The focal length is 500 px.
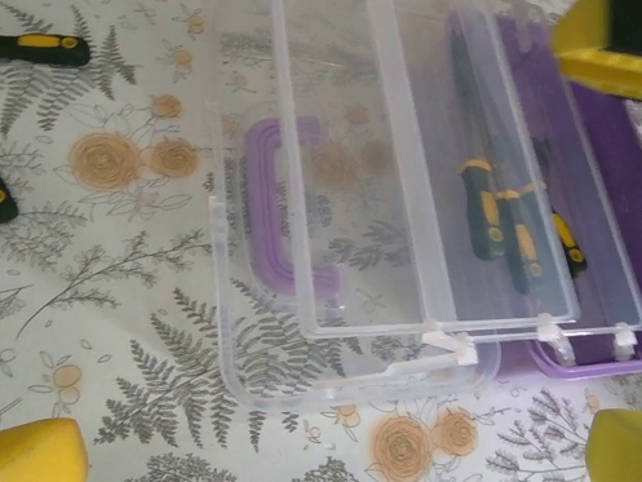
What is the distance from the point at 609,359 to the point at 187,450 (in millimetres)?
254

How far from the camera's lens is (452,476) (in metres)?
0.304

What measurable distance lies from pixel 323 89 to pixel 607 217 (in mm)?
217

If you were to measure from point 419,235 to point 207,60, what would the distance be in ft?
0.752

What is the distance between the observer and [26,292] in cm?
26.7

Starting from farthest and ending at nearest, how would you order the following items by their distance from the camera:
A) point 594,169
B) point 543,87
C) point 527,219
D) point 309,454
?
point 543,87 > point 594,169 > point 309,454 > point 527,219

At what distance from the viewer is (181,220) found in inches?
12.24

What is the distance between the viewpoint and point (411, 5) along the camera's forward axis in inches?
11.19

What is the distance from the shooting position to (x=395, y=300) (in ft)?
1.111

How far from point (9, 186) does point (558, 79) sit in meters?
0.347

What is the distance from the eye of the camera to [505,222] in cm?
26.0

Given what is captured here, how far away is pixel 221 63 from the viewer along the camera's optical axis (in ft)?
1.199

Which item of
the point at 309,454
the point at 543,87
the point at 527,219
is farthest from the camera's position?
the point at 543,87

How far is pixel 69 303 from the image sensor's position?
0.272 metres

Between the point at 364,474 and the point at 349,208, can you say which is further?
the point at 349,208

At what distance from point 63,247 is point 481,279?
228 mm

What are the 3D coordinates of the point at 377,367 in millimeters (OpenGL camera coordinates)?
(36, -80, -316)

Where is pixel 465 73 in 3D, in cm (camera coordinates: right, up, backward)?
(8.0, 9.3, -27.9)

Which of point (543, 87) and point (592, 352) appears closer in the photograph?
point (592, 352)

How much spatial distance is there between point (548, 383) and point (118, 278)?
0.973ft

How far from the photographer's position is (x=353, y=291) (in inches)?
13.00

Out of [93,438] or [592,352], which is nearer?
[93,438]

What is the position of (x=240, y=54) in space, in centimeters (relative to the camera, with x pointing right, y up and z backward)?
(-5.9, 13.7, -37.5)
